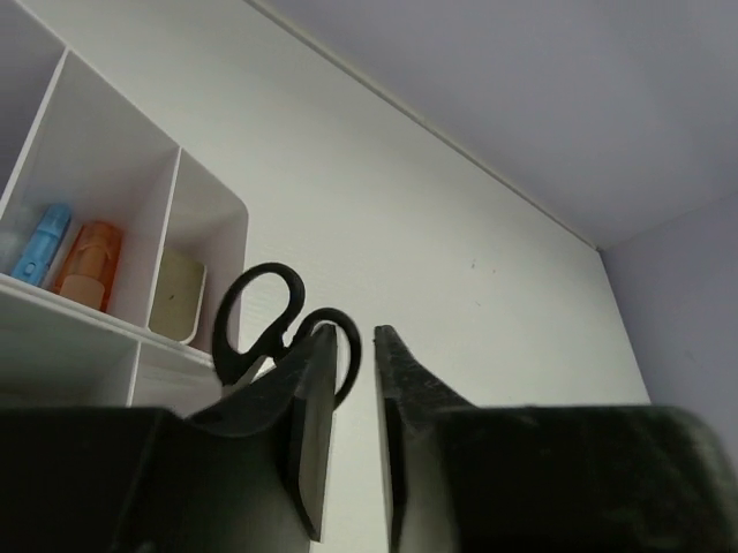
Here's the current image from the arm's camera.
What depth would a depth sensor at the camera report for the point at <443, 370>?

416 millimetres

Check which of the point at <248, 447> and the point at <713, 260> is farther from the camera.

the point at <713, 260>

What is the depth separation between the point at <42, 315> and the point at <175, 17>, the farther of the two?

236 millimetres

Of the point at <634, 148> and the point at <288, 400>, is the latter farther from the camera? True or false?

false

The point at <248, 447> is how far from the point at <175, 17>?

425 millimetres

